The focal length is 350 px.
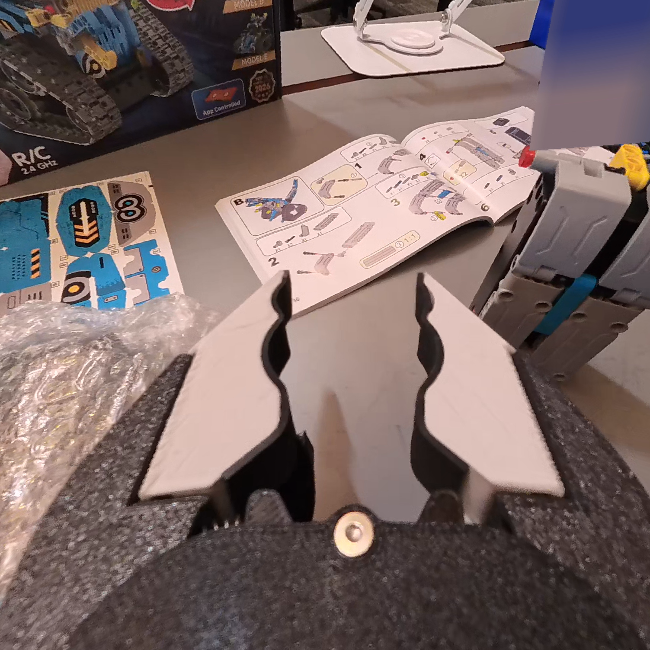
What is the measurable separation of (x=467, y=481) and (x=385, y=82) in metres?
0.47

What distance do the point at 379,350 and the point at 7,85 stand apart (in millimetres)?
300

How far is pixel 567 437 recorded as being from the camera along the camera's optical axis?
0.07 m

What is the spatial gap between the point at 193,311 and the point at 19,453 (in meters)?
0.08

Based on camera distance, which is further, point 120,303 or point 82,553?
point 120,303

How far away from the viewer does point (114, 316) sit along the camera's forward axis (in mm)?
188

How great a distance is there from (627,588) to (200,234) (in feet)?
0.89

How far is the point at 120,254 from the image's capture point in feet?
0.81

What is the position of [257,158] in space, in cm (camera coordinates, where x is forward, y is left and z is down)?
(31.1, 5.8, -15.1)

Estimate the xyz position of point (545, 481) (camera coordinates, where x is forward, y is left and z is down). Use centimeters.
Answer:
(6.0, -4.0, 2.8)

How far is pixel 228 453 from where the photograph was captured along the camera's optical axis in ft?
0.23

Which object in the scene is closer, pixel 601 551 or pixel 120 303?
pixel 601 551

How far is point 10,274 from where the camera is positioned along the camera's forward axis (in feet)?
0.79

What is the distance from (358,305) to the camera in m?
0.22

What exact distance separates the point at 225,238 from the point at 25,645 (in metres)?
0.23

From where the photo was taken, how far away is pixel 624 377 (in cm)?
18.9

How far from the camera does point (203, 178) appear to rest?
294 mm

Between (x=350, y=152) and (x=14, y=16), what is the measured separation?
0.733 feet

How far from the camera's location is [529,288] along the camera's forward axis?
0.14 metres

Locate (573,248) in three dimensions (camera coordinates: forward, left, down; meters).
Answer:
(0.120, -0.093, -0.029)
